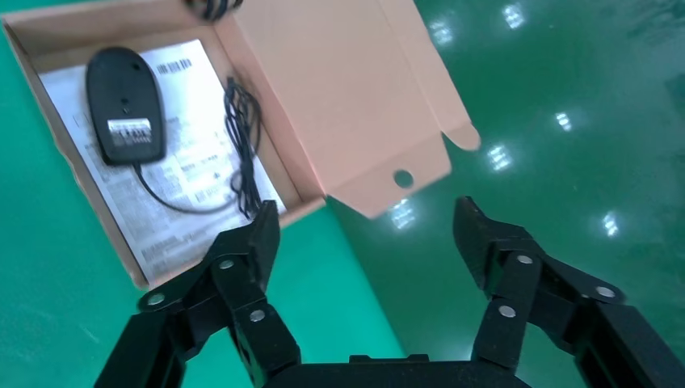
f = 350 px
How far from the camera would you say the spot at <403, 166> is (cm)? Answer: 42.7 cm.
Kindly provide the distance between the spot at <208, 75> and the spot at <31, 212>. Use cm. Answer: 20.6 cm.
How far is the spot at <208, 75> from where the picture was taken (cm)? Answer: 38.4 cm.
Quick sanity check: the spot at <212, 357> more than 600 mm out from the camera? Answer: No.
